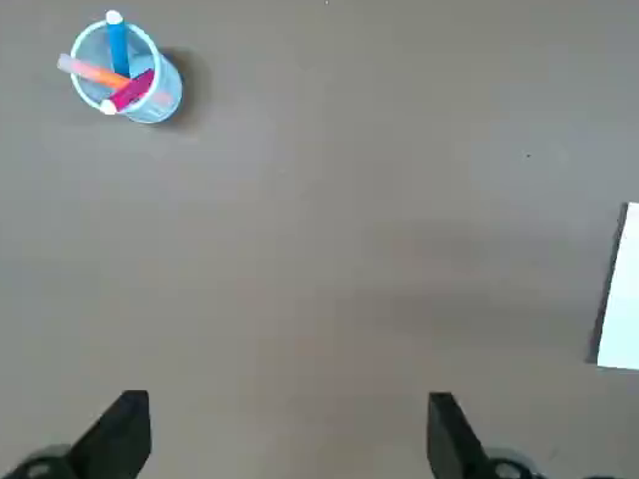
From where this photo was taken, how far away is the spot at (x=84, y=79), in inches? Leave out the unit.
19.6

How far into the scene is the spot at (x=539, y=116), counting from the camera, in inches? Leave out the unit.
22.6

Compute the depth of the spot at (x=95, y=74) in camera coordinates. Use inches. Leave out the unit.
19.2

Let me check the distance from the spot at (x=84, y=79) to the spot at (x=539, y=116). Use inches. Leave out the unit.
20.5

